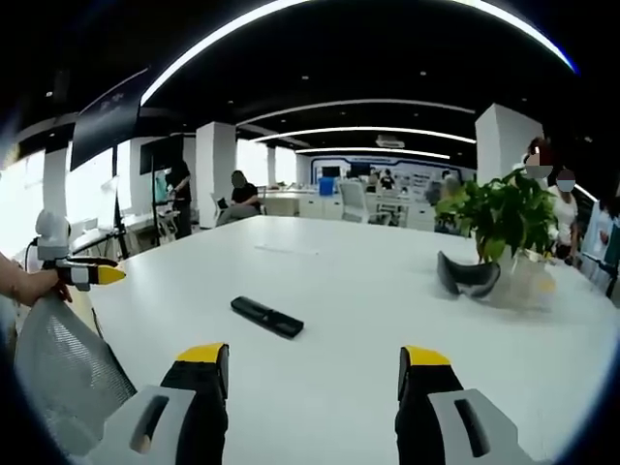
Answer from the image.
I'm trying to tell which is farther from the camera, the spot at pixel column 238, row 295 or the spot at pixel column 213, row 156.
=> spot at pixel column 213, row 156
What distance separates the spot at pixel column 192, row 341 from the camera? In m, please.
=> 0.27
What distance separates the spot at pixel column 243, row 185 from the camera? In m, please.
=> 2.72
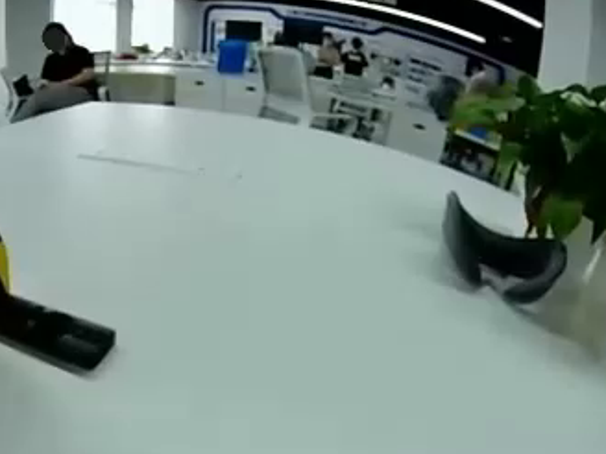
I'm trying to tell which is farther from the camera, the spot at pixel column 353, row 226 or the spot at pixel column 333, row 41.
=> spot at pixel column 333, row 41
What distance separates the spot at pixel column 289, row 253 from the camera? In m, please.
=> 0.41
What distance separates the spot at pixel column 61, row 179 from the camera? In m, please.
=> 0.50
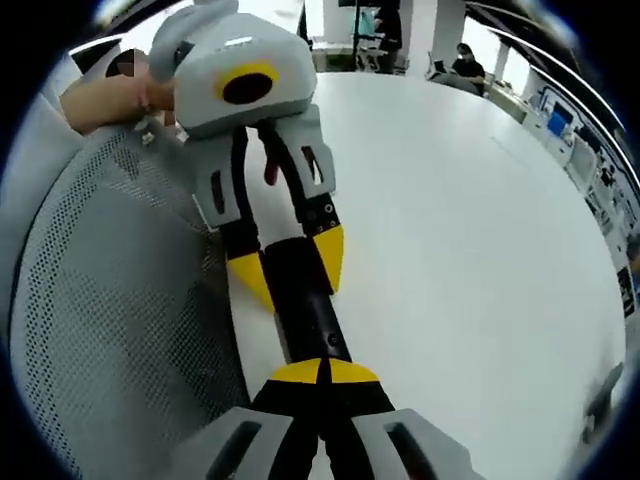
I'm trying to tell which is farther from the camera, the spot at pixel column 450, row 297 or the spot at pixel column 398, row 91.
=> spot at pixel column 398, row 91
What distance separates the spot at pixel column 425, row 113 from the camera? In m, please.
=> 0.34
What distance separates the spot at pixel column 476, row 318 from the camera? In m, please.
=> 0.14
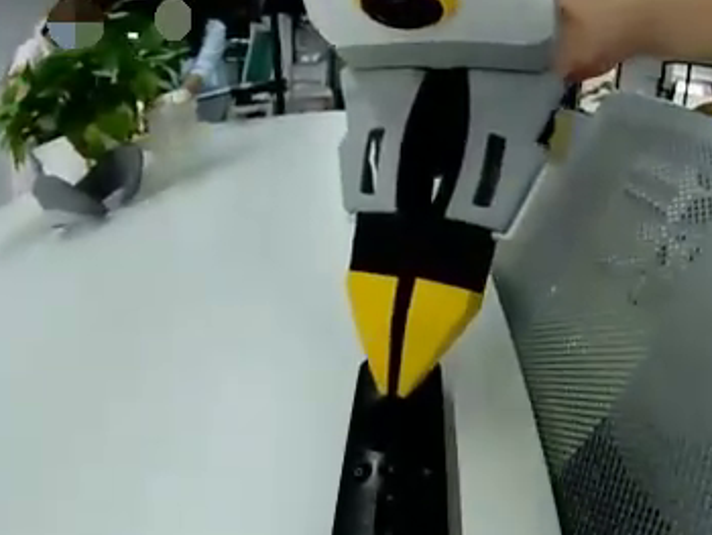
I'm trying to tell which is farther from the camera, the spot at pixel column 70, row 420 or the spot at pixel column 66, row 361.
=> spot at pixel column 66, row 361
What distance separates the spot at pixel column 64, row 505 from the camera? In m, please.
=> 0.14
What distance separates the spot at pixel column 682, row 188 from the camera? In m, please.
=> 0.17
